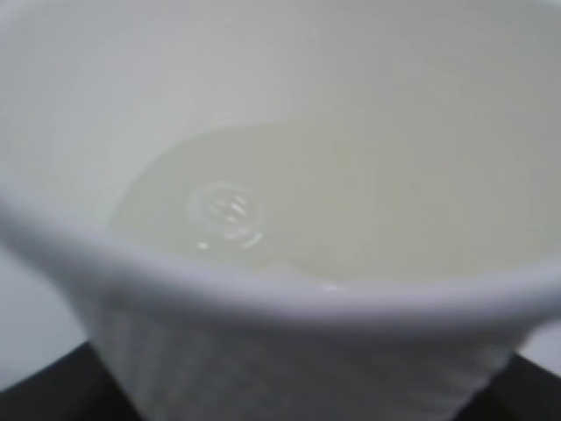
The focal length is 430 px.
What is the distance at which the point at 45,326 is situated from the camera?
210mm

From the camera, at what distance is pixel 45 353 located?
0.20 m

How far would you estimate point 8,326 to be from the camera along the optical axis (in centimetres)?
20.7

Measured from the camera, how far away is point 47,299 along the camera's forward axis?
0.22 meters

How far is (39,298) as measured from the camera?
0.22 meters

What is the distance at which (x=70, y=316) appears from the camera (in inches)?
8.48

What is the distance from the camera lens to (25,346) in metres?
0.20

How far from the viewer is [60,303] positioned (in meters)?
0.22
